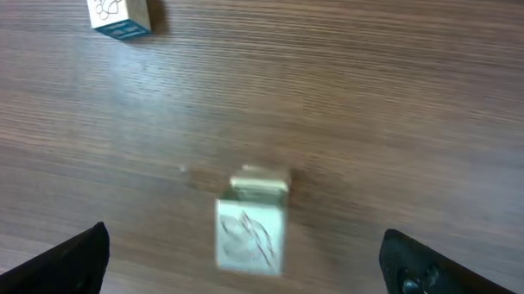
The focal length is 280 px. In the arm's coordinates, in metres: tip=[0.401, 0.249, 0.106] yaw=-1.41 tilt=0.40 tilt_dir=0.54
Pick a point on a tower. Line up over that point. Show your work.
Tower: pixel (248, 231)
Where the gripper would land: (254, 217)
Error right in the image ~ -0.002 m
Error up in the image ~ -0.007 m
Image right, in the arm's axes = (cos(yaw), sin(yaw)) = (cos(-1.41), sin(-1.41)) = (0.160, -0.987)
Image up, in the arm's axes = (-sin(yaw), cos(yaw)) = (0.987, 0.160)
Move = error right * image right + error up * image up = -0.002 * (0.160, -0.987) + (-0.007) * (0.987, 0.160) = (-0.007, 0.001) m
Target = tip + move = (0.401, 0.249) + (-0.007, 0.001) = (0.394, 0.250) m
Distance to move = sqrt((-0.007)**2 + 0.001**2) = 0.007 m
Lined up before moving (within 0.02 m)? 0.007 < 0.02, so yes
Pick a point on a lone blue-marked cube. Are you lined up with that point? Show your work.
Lone blue-marked cube: pixel (119, 10)
Where the gripper would land: (254, 217)
Error right in the image ~ -0.101 m
Error up in the image ~ 0.117 m
Image right, in the arm's axes = (cos(yaw), sin(yaw)) = (cos(-1.41), sin(-1.41)) = (0.160, -0.987)
Image up, in the arm's axes = (-sin(yaw), cos(yaw)) = (0.987, 0.160)
Move = error right * image right + error up * image up = -0.101 * (0.160, -0.987) + 0.117 * (0.987, 0.160) = (0.099, 0.118) m
Target = tip + move = (0.401, 0.249) + (0.099, 0.118) = (0.500, 0.367) m
Distance to move = sqrt(0.099**2 + 0.118**2) = 0.154 m
Lined up (within 0.02 m)? 0.154 >= 0.02, so no
